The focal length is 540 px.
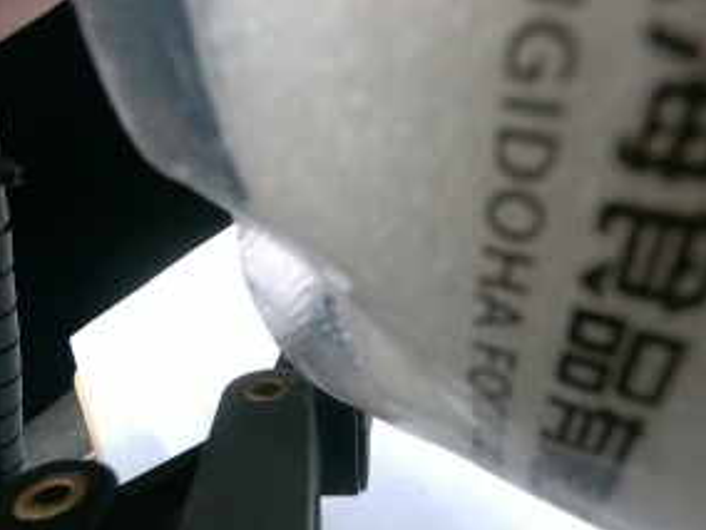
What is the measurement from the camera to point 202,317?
36.0cm

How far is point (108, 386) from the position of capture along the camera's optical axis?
0.353 m

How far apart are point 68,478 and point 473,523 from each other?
0.181m

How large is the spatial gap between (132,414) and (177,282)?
10.2 centimetres

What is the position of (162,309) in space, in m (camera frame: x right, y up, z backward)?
(-0.128, -0.031, -0.380)

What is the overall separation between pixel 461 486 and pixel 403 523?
0.028 metres

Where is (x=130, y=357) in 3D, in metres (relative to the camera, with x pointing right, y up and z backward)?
(-0.142, -0.060, -0.361)

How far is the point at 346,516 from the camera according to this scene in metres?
0.235

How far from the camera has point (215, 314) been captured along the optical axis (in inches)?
14.09

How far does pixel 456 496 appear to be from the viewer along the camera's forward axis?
222mm

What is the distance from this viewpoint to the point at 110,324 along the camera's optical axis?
392mm

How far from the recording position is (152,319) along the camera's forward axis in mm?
377

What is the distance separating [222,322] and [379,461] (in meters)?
0.150

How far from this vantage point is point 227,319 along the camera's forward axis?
1.149 ft

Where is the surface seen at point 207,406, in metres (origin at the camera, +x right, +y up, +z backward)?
(-0.080, -0.079, -0.307)

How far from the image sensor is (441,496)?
0.225 meters
